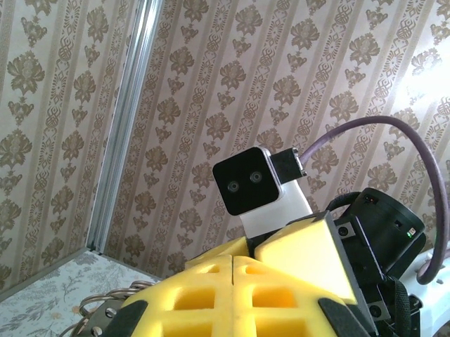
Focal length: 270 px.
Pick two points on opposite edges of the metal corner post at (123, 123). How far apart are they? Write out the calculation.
Actual size: about 5.4 cm
Edge pixels: (112, 121), (132, 126)
Size in the image = sqrt((132 - 112)^2 + (126 - 121)^2) = 21 px
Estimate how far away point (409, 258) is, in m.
0.219
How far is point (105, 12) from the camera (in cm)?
58.7
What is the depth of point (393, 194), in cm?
65.4
